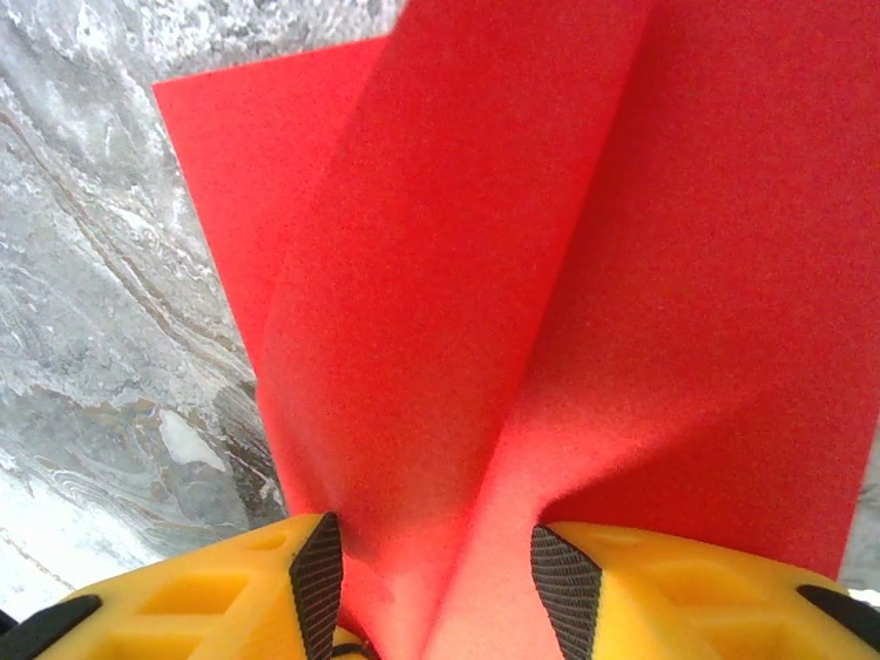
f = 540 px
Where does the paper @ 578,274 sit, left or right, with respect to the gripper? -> It's right for the paper @ 578,274.
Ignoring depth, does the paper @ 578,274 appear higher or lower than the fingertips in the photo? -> The paper @ 578,274 is higher in the photo.
